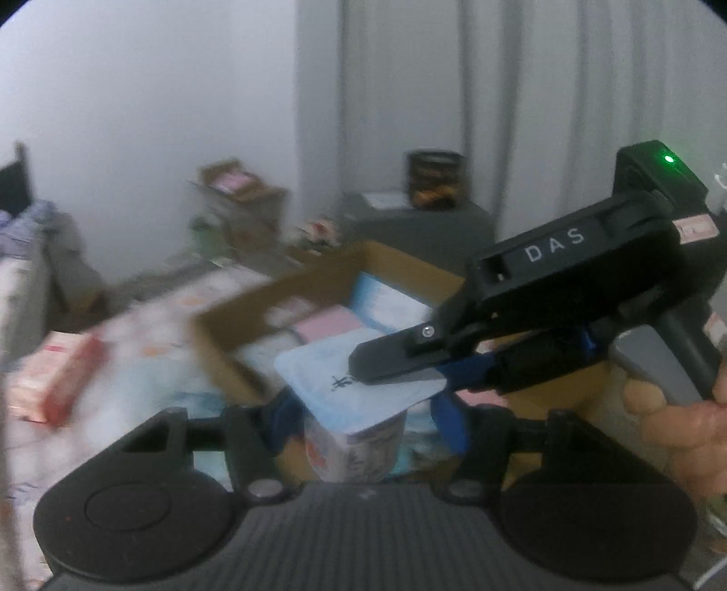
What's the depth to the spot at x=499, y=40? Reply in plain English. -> About 89.6 cm from the camera.
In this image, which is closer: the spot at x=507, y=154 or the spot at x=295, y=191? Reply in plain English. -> The spot at x=507, y=154 sits closer.
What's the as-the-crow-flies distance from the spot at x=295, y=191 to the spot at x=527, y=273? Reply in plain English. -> Around 173.6 cm.
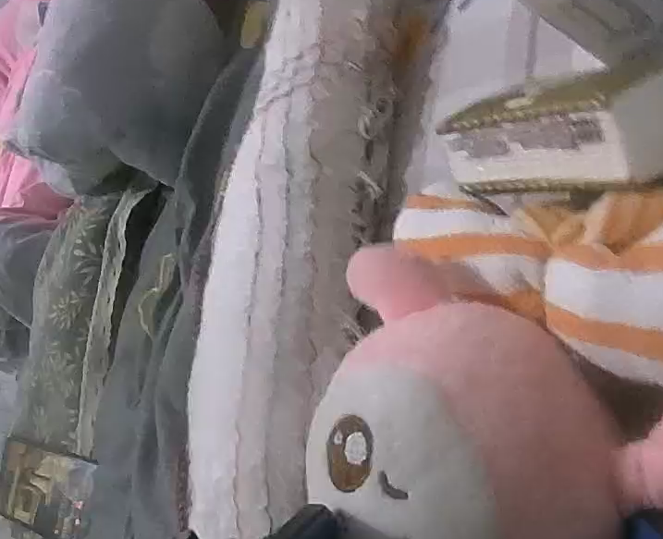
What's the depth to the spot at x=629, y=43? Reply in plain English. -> About 18.5 cm from the camera.
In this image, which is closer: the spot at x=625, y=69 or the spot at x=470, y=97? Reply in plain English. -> The spot at x=625, y=69 sits closer.
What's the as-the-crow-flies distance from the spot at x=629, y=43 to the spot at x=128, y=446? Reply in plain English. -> Around 40.0 cm.
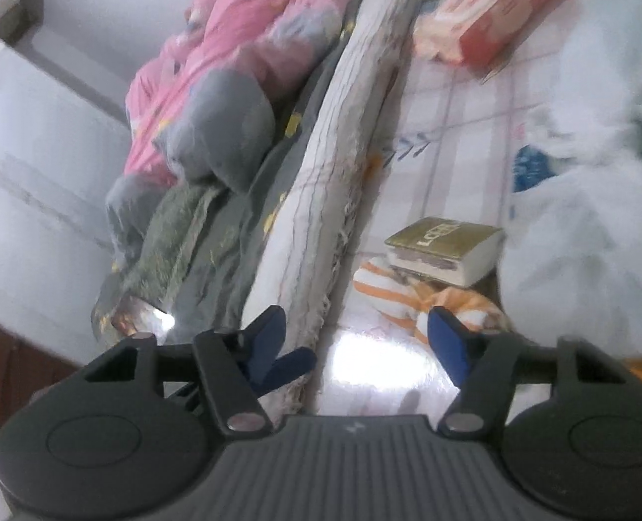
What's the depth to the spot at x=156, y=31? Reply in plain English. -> About 250.0 cm from the camera.
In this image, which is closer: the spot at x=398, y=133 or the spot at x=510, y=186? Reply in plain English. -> The spot at x=510, y=186 sits closer.
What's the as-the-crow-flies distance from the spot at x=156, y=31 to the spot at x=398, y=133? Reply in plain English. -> Around 313.8 cm.
